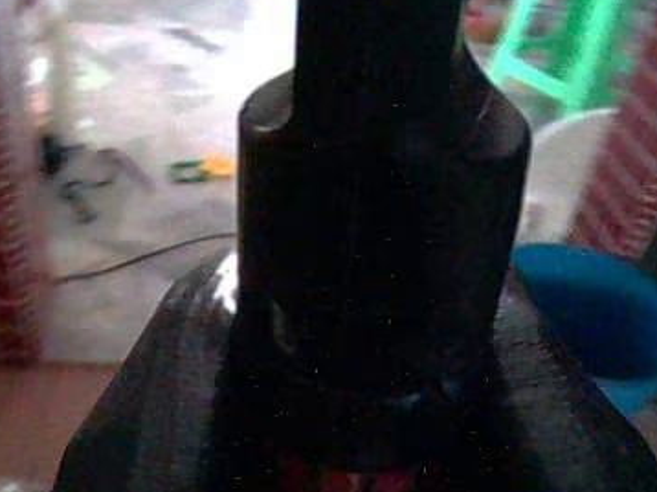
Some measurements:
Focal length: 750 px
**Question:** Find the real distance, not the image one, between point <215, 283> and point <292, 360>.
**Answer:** The estimated distance from point <292, 360> to point <215, 283> is 1.5 cm.

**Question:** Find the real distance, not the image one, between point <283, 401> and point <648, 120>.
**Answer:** The estimated distance from point <648, 120> to point <283, 401> is 110.5 cm.

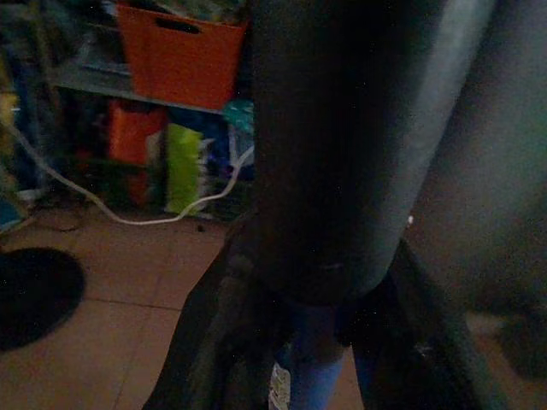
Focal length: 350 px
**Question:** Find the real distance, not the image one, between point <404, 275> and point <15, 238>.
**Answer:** The estimated distance from point <15, 238> to point <404, 275> is 124.3 cm.

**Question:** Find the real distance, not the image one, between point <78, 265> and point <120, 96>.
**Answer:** The estimated distance from point <120, 96> to point <78, 265> is 48.2 cm.

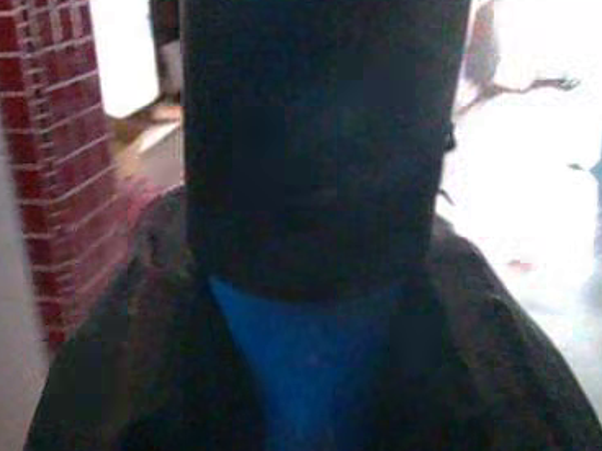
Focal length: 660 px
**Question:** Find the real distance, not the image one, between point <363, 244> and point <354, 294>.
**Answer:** The estimated distance from point <354, 294> to point <363, 244> is 0.6 cm.

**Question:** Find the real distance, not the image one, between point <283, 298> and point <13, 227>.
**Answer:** The estimated distance from point <13, 227> to point <283, 298> is 87.3 cm.

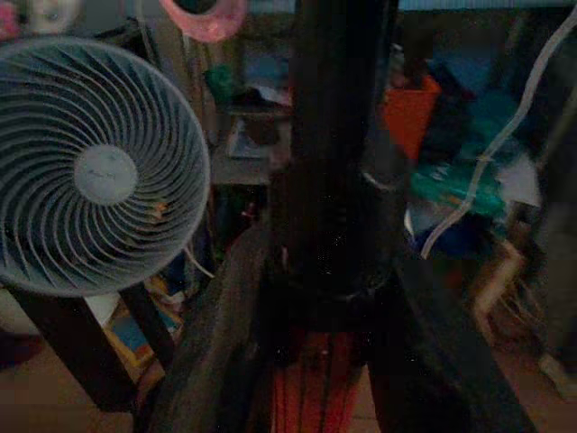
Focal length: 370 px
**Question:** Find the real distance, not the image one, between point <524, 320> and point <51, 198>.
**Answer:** The estimated distance from point <51, 198> to point <524, 320> is 106.0 cm.

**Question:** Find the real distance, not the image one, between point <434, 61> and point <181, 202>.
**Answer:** The estimated distance from point <181, 202> to point <434, 61> is 74.5 cm.

